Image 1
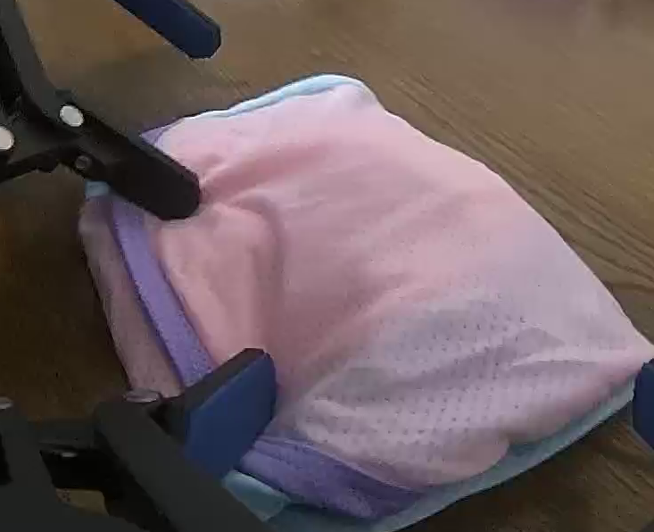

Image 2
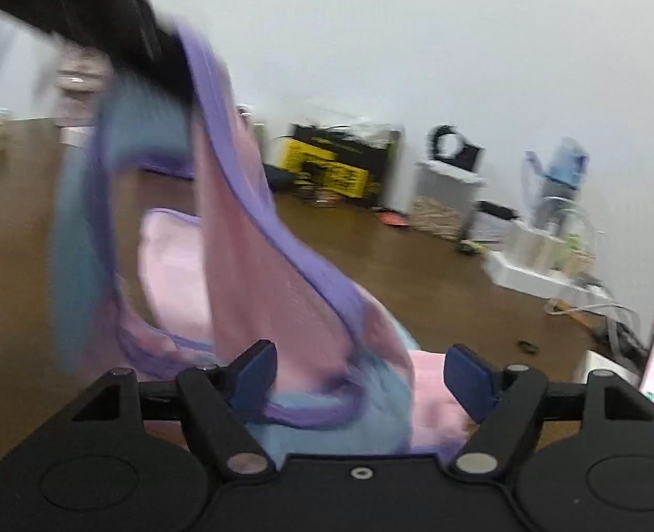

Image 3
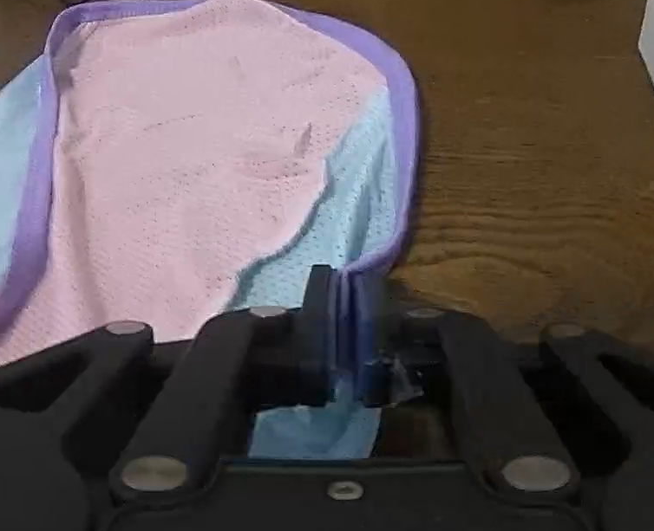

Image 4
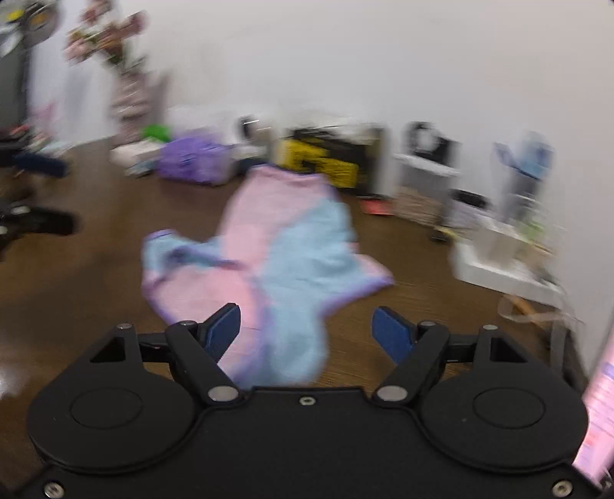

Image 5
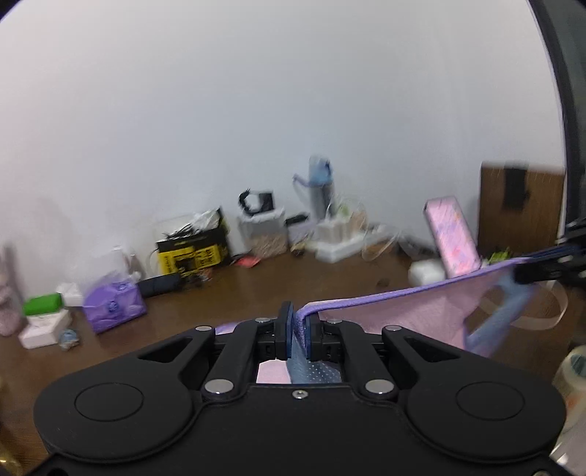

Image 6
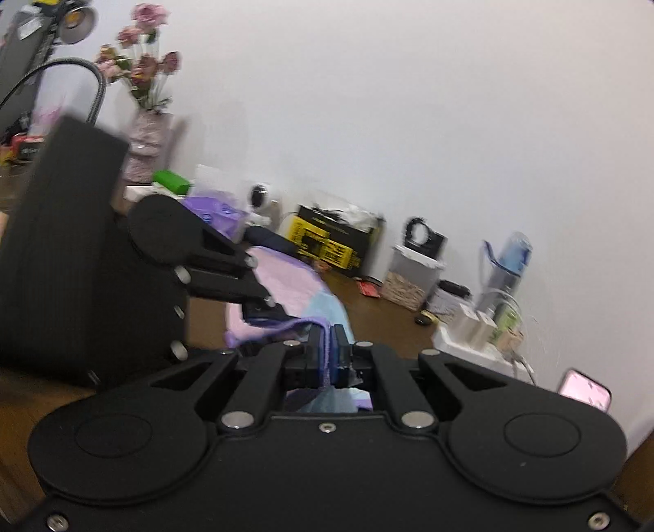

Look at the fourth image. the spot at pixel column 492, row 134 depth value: 16.7 inches
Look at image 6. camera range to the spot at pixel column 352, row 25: 24.3 inches
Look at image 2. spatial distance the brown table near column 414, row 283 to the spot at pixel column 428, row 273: 2.0 inches
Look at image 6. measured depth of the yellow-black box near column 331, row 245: 26.2 inches
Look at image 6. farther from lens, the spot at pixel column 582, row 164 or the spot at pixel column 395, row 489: the spot at pixel column 582, row 164
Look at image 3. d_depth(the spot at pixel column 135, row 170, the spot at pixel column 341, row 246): 1.5 inches
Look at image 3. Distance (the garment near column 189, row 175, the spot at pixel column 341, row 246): 2.6 inches
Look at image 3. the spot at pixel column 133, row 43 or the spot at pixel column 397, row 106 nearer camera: the spot at pixel column 397, row 106
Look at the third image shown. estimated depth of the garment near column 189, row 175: 8.8 inches
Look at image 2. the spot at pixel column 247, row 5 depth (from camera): 26.6 inches
